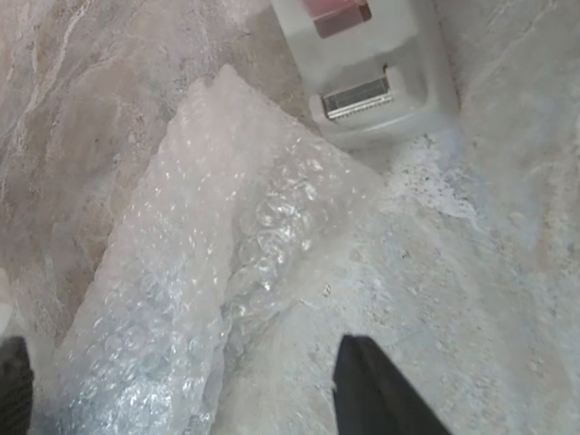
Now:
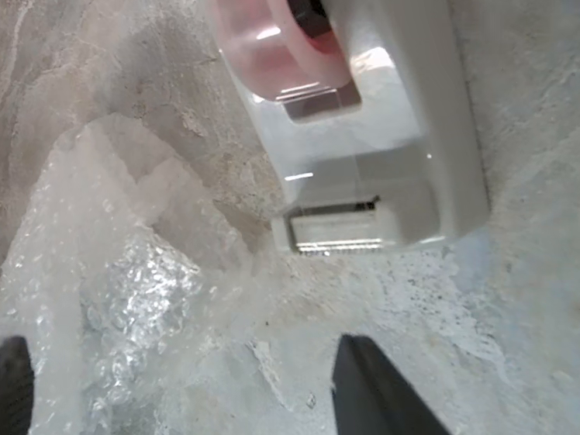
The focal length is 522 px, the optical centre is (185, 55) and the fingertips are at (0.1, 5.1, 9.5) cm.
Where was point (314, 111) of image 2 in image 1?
[339, 31]
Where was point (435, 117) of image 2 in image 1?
[423, 26]
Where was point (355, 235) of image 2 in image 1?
[371, 97]
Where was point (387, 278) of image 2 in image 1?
[387, 173]
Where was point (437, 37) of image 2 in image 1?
out of view
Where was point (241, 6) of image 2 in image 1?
out of view
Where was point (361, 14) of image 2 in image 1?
out of view
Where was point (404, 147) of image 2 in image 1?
[403, 45]
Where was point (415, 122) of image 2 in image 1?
[410, 26]
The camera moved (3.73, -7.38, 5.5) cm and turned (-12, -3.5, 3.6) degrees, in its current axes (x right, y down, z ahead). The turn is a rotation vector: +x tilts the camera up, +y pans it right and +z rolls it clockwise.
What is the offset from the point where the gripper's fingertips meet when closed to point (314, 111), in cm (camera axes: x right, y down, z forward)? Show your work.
In image 1: (339, 31)
Lens distortion: small
Corrected for the turn = (339, 31) rotated by (12, 3.5, -3.6) degrees = (375, -94)
Shift in y = -94 - 111 = -205 px
Pixels from centre = -94 - 55 = -149 px
Depth = (focal length · move down - pixels from centre · move ahead) / shift = (522 · (-7.38) - (-149) · 5.5) / (-205) = (-3852.36 - (-819.5)) / (-205) = -3032.86 / (-205) = 14.8 cm
Right of the camera = (x - centre x) · depth / focal length = (314 - 185) · 14.8 / 522 = 3.7 cm
Down from the camera = (y - centre y) · depth / focal length = (111 - 55) · 14.8 / 522 = 1.6 cm
From the fingertips = (right, down, depth) - fingertips = (3.7, 1.6, 14.8) - (0.1, 5.1, 9.5) = (3.6, -3.5, 5.3) cm
Would the fingertips close on that exact spot? no
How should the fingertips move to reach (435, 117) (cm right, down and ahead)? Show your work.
In image 1: (423, 26)
Lens distortion: small
Corrected for the turn = (423, 26) rotated by (12, 3.5, -3.6) degrees = (467, -107)
Shift in y = -107 - 117 = -224 px
Pixels from centre = -107 - 55 = -162 px
Depth = (focal length · move down - pixels from centre · move ahead) / shift = (522 · (-7.38) - (-162) · 5.5) / (-224) = (-3852.36 - (-891)) / (-224) = -2961.36 / (-224) = 13.2 cm
Right of the camera ≈ 6.3 cm
Down from the camera ≈ 1.4 cm
From the fingertips = (right, down, depth) - fingertips = (6.3, 1.4, 13.2) - (0.1, 5.1, 9.5) = (6.2, -3.7, 3.7) cm
Would the fingertips close on that exact spot? no
